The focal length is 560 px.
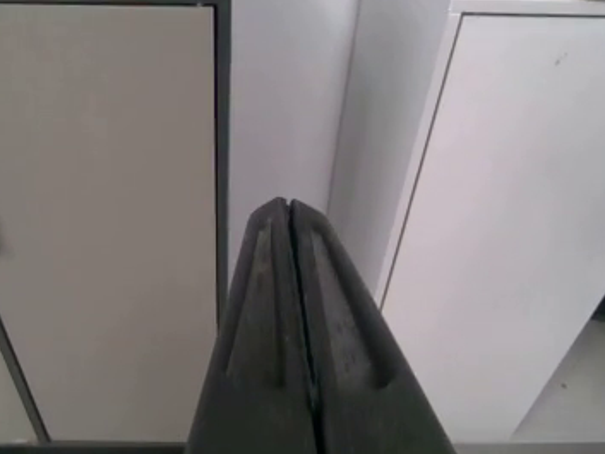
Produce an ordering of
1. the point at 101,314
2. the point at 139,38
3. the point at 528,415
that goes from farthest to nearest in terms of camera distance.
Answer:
the point at 528,415
the point at 101,314
the point at 139,38

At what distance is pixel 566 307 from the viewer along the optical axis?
0.575 meters

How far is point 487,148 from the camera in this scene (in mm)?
442

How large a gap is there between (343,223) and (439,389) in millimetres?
219

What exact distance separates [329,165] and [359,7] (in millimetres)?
199

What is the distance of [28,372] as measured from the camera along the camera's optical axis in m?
0.570

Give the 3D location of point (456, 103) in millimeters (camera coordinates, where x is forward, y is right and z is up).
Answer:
(415, 108, 88)

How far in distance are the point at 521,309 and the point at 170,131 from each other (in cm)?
38.1

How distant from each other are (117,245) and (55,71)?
16.0 cm

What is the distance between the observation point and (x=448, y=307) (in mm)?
558

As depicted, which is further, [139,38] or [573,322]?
[573,322]

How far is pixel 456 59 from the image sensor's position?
1.293 feet

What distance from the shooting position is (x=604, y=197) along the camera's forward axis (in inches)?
19.12

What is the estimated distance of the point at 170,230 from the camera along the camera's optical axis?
0.472 meters

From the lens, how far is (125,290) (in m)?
0.509

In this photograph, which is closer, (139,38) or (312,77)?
(139,38)

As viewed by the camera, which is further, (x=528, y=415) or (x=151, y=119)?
(x=528, y=415)

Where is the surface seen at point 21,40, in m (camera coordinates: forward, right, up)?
(0.358, -0.187, 0.125)

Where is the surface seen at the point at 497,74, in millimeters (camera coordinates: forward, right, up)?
(404, 133, 105)

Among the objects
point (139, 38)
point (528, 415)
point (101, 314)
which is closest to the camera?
point (139, 38)

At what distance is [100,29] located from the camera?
36.1 cm

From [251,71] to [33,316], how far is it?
1.159 ft

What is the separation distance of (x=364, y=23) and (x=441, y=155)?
21.7cm
